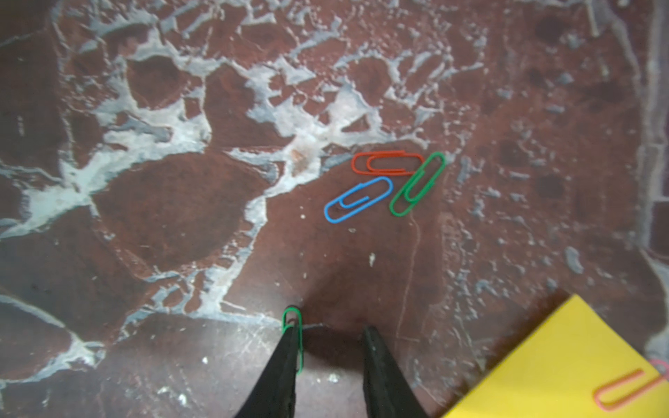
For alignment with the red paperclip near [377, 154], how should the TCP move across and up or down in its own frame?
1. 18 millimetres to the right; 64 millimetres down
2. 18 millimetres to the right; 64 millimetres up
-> 2.
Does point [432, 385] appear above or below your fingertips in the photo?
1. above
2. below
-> 2.
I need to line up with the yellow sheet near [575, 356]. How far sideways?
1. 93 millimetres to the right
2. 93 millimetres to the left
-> 1.
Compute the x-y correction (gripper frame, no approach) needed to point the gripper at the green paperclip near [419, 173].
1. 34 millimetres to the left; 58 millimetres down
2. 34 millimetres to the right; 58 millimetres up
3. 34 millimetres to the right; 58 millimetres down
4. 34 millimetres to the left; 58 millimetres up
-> 2.
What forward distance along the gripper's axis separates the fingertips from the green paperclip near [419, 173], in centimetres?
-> 2.3 centimetres
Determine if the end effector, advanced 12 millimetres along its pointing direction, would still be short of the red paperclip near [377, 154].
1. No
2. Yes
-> 2.
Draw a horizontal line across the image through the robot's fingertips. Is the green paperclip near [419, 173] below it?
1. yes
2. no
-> 2.
